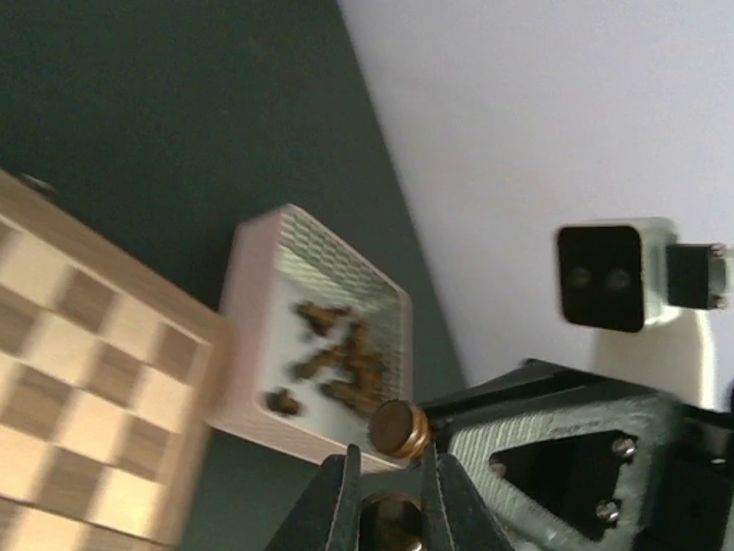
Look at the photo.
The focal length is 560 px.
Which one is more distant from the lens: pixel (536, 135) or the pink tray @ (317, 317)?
pixel (536, 135)
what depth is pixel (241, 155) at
around 48.7 cm
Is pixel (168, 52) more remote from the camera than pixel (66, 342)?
yes
